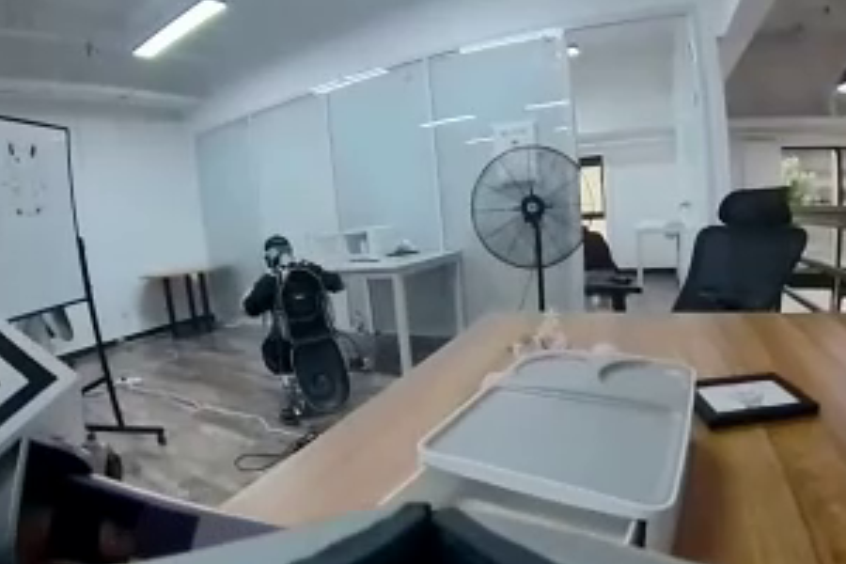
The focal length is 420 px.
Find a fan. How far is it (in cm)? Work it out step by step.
Location: (523, 198)
Opposite edges: (475, 228), (579, 228)
Size in the image = 579 - 475 = 104 px
True size ≈ 72.6 cm
Distance = focal length × true size / size in the image = 420 × 72.6 / 104 = 293.2 cm
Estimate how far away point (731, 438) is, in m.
0.40
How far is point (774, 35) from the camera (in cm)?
323.1
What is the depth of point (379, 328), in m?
3.66
